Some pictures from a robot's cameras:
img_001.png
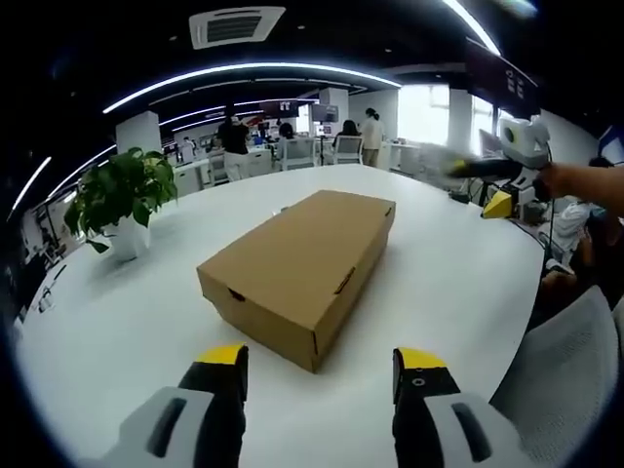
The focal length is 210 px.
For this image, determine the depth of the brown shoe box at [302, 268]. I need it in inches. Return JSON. {"estimate_in": 7.7}
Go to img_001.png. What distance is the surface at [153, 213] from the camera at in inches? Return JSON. {"estimate_in": 27.4}
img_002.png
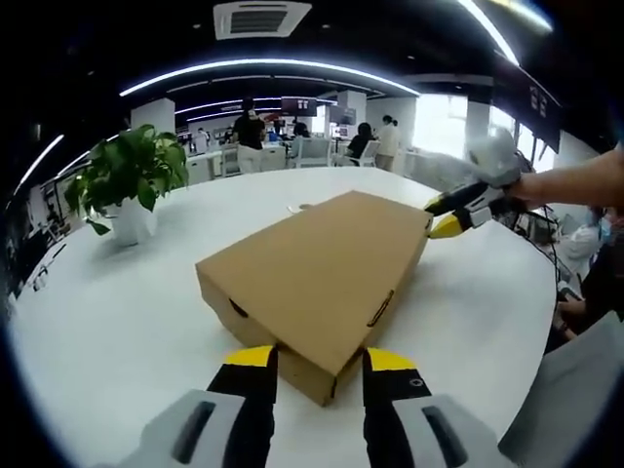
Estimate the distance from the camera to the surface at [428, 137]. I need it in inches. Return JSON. {"estimate_in": 151.2}
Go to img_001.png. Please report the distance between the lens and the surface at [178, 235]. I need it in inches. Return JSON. {"estimate_in": 19.0}
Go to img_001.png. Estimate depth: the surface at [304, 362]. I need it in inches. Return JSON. {"estimate_in": 7.2}
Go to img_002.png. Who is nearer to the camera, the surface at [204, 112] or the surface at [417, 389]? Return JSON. {"estimate": "surface at [417, 389]"}
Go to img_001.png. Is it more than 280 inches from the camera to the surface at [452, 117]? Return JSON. {"estimate": false}
